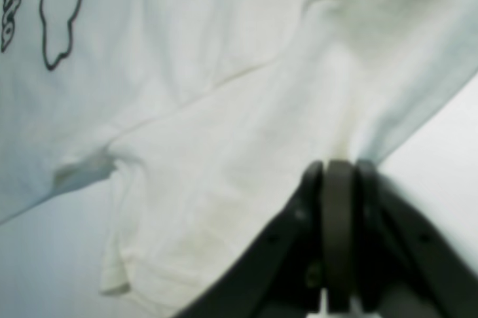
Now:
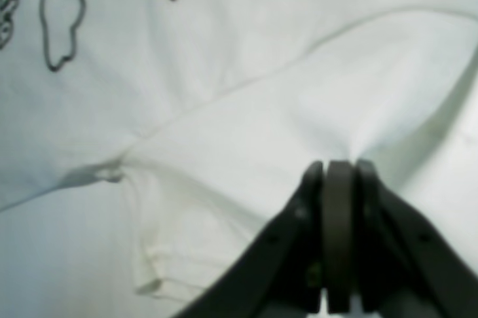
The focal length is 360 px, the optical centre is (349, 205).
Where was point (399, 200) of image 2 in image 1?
on the gripper
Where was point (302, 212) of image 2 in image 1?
on the gripper
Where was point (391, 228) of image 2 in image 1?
on the gripper
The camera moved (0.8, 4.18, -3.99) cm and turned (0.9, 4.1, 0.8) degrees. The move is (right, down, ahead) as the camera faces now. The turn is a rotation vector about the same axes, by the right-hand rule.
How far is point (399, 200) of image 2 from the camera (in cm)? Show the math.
Match in image 1: it moves with the camera, so can't triangulate
Depth by eye: about 10.0 cm
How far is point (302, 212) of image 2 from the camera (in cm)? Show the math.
Match in image 1: it moves with the camera, so can't triangulate
Depth by eye: about 9.4 cm
